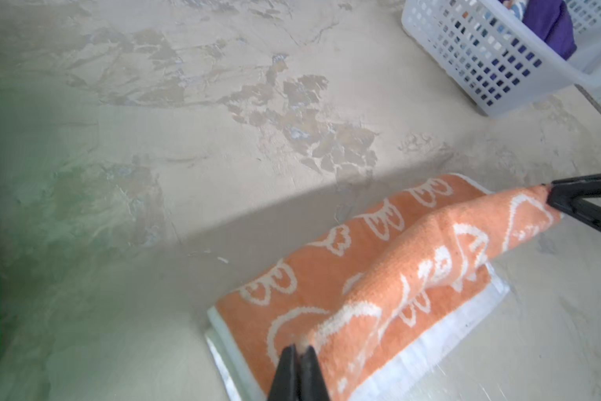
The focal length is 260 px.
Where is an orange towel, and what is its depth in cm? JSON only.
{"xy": [386, 290], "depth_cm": 14.0}
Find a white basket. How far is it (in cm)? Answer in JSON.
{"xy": [506, 68], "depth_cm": 30.4}
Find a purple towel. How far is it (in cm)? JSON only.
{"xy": [545, 17], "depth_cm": 34.5}
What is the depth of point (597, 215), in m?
0.19
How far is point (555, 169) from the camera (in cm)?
36.0
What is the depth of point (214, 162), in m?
0.24
